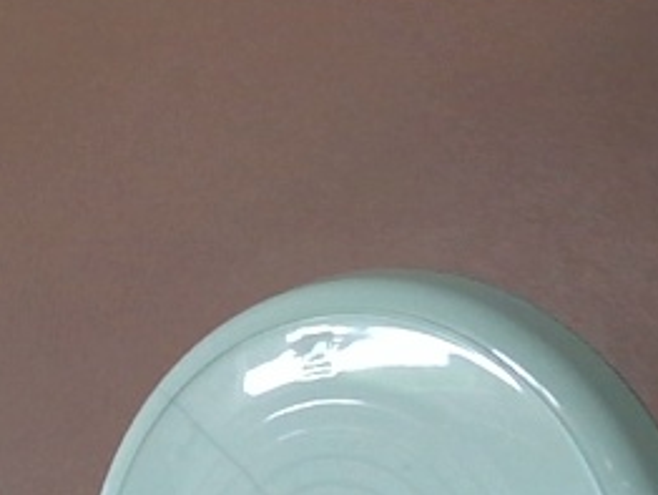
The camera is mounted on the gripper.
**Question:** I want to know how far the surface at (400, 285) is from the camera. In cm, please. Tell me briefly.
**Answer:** Looking through the camera, the surface at (400, 285) is about 26.8 cm away.

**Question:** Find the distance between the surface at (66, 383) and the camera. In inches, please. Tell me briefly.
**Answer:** The estimated depth of the surface at (66, 383) from the camera is 13.0 in.

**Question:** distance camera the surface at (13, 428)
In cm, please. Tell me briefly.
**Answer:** Looking through the camera, the surface at (13, 428) is about 33.7 cm away.

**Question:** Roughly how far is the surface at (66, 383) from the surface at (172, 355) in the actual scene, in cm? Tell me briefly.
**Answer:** Measured point to point, the surface at (66, 383) and the surface at (172, 355) are 4.4 cm apart.

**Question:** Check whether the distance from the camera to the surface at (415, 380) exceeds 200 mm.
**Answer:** Yes

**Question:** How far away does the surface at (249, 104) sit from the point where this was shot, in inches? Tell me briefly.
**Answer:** The distance between the lens and the surface at (249, 104) is 12.6 in.

